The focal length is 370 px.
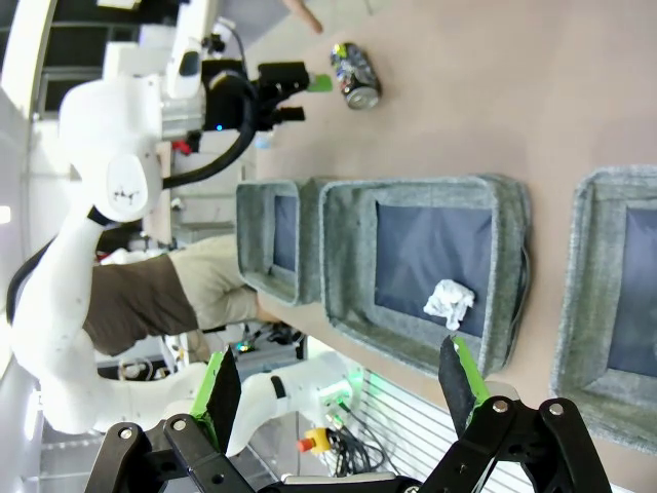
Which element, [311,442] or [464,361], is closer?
[464,361]

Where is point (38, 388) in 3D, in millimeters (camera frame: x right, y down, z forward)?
(-3835, 1794, 3733)

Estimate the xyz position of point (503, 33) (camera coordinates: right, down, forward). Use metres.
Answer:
(0.211, -0.262, 0.357)

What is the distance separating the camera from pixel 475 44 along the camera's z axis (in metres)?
0.392

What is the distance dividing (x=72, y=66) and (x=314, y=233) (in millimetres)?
6030

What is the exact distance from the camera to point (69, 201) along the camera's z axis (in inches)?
190.46

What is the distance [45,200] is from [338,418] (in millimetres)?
5881

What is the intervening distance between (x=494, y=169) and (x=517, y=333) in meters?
0.190

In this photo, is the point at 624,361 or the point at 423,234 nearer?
the point at 624,361

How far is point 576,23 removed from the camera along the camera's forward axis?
278 mm

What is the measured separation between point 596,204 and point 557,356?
145 millimetres

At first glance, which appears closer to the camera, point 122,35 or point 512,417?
point 512,417

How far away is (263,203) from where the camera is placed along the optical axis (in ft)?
2.840

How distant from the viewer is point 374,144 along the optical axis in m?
0.569

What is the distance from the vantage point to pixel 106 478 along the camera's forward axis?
0.240 ft

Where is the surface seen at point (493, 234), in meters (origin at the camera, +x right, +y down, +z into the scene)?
(0.157, -0.018, 0.330)

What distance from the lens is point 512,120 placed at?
1.220ft

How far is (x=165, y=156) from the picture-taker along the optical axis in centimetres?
201.5

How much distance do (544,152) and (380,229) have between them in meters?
0.273

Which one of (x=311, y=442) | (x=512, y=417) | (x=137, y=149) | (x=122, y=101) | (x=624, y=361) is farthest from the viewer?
(x=311, y=442)

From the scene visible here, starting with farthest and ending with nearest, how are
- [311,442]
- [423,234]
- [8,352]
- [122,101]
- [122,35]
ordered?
[122,35] → [8,352] → [311,442] → [423,234] → [122,101]

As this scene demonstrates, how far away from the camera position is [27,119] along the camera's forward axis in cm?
424.6

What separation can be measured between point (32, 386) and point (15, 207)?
8.090ft
